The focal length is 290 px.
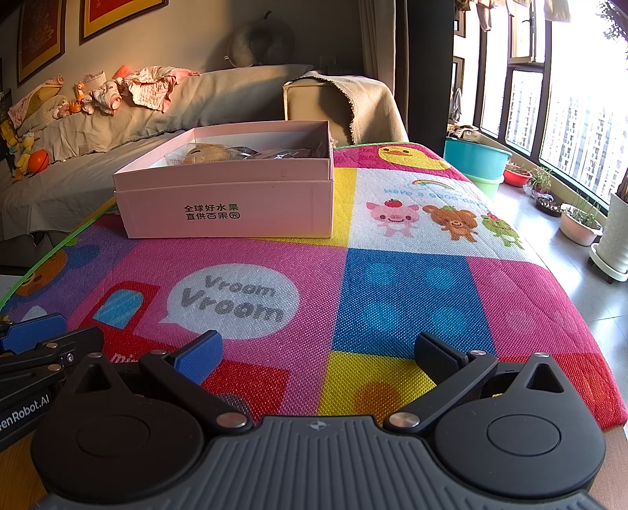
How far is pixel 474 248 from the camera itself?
23.0cm

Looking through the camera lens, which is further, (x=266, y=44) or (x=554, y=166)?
(x=554, y=166)

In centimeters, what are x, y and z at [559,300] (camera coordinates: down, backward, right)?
(2.6, -17.1, 19.1)

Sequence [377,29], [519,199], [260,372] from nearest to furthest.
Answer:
[260,372] < [377,29] < [519,199]

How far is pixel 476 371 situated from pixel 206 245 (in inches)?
8.71

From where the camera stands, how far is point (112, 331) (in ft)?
0.519

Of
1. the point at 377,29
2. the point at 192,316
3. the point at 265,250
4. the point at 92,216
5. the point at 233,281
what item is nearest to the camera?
the point at 192,316

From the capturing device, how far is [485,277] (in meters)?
0.198

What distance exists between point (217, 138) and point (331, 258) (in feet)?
0.888

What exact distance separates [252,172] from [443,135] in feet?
3.904

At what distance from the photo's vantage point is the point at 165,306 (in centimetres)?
17.9

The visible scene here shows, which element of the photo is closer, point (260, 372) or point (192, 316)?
point (260, 372)

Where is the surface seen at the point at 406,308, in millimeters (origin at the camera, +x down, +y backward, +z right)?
(26, -178, 56)

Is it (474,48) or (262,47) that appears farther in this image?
(474,48)

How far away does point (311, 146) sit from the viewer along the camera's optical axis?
0.369 meters

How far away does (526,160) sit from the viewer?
2122mm

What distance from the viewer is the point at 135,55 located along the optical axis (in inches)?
43.59

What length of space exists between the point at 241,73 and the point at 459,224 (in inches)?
49.11

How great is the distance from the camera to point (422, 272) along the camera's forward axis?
20.6 cm

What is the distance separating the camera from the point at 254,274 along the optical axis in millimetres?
207

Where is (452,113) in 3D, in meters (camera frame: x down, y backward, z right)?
(-1.987, -3.132, 1.751)

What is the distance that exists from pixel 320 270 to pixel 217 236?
99mm

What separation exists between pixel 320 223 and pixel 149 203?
153 millimetres
